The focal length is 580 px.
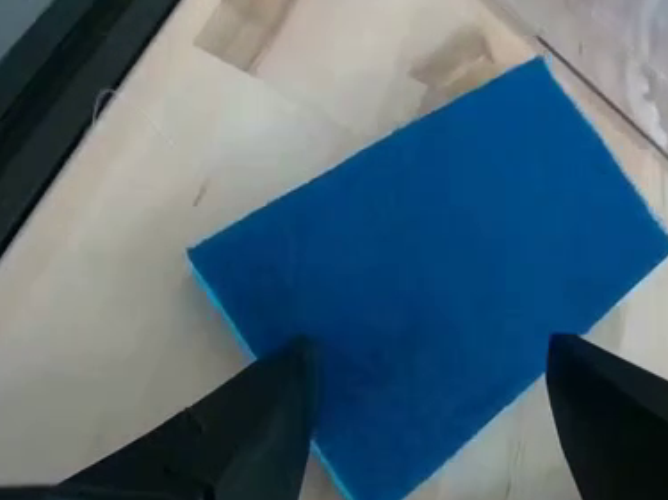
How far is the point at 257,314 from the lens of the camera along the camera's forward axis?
0.373 feet

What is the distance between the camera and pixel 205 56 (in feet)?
0.45

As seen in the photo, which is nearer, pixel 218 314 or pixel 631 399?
pixel 631 399

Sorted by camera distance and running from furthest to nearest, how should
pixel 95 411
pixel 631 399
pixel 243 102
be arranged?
pixel 243 102, pixel 95 411, pixel 631 399

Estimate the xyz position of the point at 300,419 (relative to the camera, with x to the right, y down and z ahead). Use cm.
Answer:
(-0.5, 2.7, 9.1)

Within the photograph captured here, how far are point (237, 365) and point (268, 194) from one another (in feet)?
0.12

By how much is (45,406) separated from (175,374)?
22mm

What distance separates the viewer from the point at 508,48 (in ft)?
0.56

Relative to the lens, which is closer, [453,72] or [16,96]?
[16,96]

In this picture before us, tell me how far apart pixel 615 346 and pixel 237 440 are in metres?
0.12

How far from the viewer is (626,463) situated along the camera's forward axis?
0.243 feet

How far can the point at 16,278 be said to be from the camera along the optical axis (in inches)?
4.34

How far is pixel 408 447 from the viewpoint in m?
0.11

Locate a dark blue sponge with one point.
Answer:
(428,289)

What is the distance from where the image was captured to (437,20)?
0.17 meters

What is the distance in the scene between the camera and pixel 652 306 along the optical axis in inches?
6.04

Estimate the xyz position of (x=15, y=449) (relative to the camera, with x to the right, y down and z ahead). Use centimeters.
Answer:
(-5.3, 3.4, 10.1)

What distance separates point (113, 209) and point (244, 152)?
0.03m
